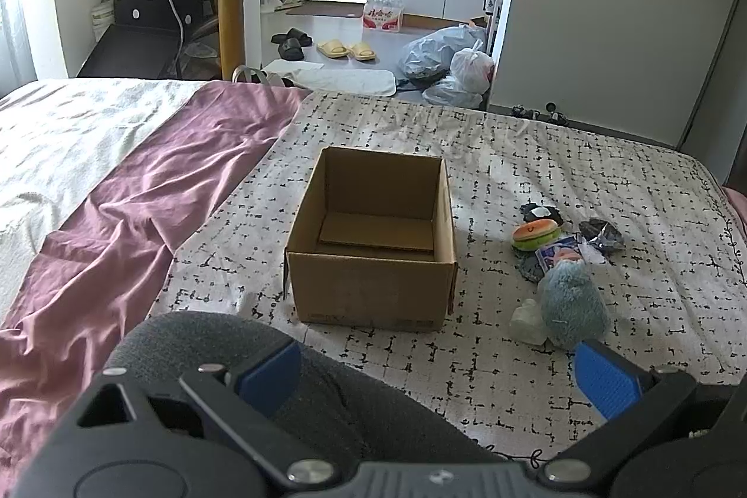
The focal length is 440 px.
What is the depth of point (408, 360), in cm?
40.7
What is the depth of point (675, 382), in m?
0.09
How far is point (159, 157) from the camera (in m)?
0.61
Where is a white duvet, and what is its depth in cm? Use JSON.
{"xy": [86, 141], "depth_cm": 62.6}
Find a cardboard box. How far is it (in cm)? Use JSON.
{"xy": [372, 242], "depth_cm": 51.5}
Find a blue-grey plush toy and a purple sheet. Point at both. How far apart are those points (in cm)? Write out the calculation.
Blue-grey plush toy: pixel (571, 306), depth ~ 40.4 cm
Purple sheet: pixel (96, 277), depth ~ 39.7 cm
Gap across the image ~ 52.9 cm
Depth gap = 40.4 - 39.7 = 0.7 cm
Distance = sqrt(gap across the image**2 + depth gap**2) = sqrt(52.9**2 + 0.7**2) = 52.9 cm
